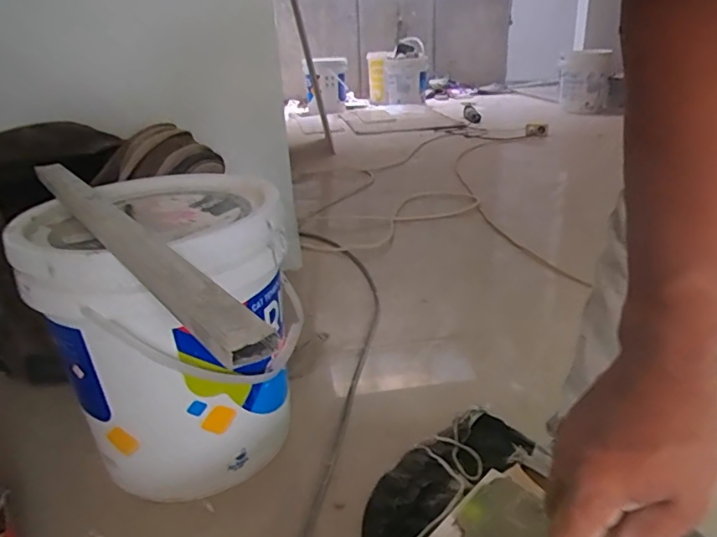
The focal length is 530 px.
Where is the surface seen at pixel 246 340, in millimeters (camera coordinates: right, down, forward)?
(-67, 43, 321)

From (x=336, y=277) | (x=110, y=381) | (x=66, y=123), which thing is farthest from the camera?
(x=336, y=277)

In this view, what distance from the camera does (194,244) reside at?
20.91 inches

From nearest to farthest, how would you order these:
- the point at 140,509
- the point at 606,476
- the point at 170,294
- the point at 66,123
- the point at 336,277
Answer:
the point at 606,476 → the point at 170,294 → the point at 140,509 → the point at 66,123 → the point at 336,277

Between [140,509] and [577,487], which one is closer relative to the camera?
[577,487]

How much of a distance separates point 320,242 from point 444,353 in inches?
22.93

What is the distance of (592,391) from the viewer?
12.41 inches

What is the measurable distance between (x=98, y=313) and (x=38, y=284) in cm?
7.1

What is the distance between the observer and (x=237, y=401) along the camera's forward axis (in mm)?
629

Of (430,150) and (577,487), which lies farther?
(430,150)

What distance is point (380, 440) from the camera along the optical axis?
747 millimetres

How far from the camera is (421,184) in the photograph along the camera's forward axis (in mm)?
2160

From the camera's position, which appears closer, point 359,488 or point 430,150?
point 359,488

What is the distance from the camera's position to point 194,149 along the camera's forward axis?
0.875 meters

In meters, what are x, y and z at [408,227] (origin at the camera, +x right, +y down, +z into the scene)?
(0.139, -0.115, 1.466)

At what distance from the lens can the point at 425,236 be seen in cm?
149.5

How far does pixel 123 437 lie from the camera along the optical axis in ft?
2.025

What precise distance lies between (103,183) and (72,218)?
0.111 meters

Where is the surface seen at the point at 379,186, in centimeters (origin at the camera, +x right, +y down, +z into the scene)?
(8.1, -32.1, 205.9)

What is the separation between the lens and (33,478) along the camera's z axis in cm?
67.9

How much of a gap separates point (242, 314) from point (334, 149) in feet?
7.501

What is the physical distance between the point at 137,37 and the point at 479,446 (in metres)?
0.683

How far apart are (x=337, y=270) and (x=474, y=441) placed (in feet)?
2.087
